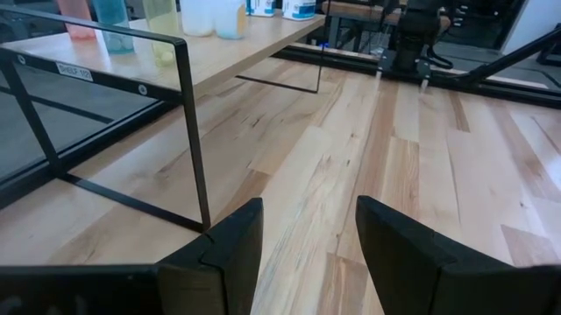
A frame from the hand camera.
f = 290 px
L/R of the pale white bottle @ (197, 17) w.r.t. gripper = left
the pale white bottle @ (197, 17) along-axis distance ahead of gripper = 250 mm
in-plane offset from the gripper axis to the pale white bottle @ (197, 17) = 106 mm to the left / 98 mm up
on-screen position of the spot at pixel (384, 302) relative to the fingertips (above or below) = below
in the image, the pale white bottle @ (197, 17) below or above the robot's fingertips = above
